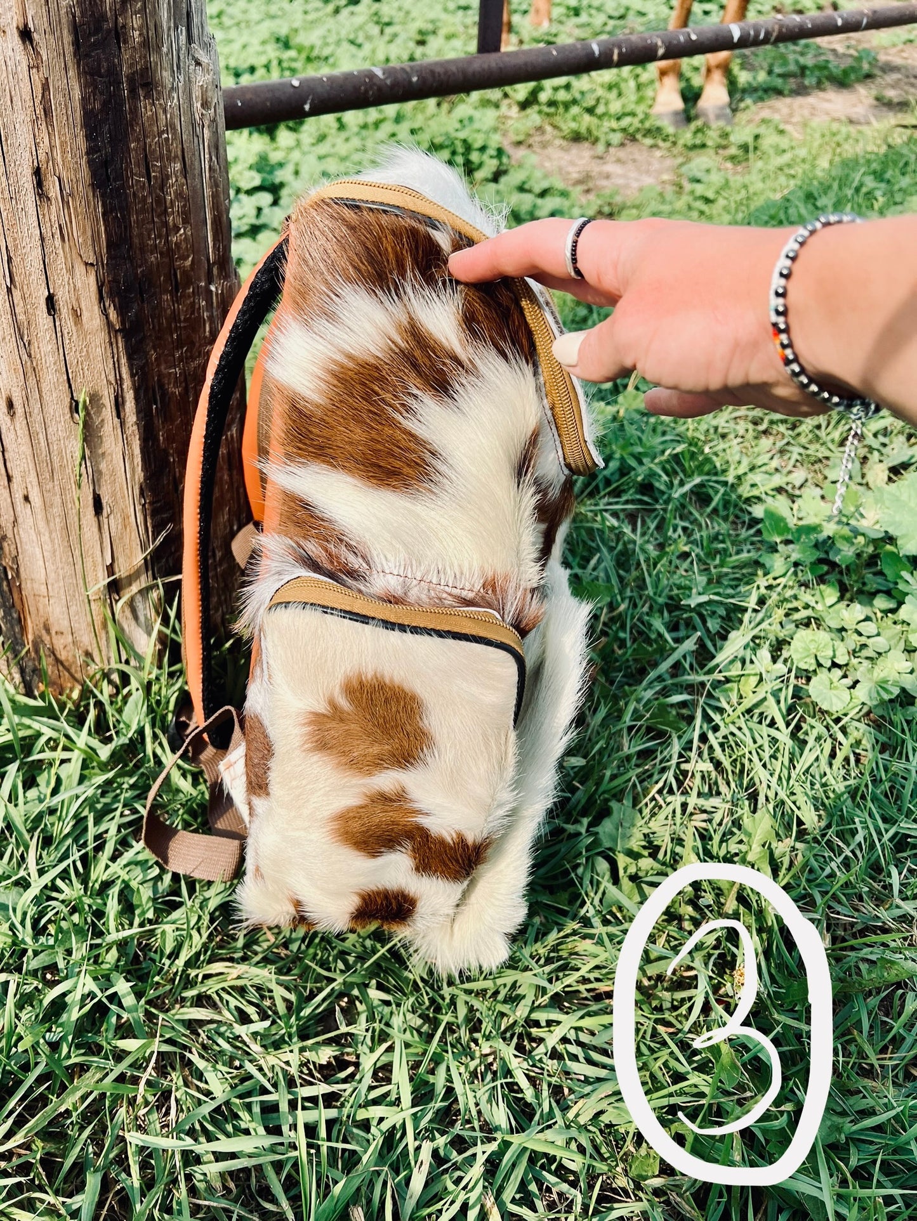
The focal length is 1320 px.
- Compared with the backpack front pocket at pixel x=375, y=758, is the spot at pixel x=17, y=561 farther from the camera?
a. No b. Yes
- b.
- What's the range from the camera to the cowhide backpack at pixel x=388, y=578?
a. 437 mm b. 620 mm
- b.
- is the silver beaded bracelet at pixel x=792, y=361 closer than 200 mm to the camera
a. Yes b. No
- b.
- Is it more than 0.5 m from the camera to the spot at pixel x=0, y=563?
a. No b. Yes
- b.
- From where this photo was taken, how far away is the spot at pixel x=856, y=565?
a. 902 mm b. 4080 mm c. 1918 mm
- a.
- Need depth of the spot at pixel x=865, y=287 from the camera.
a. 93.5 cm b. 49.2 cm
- b.
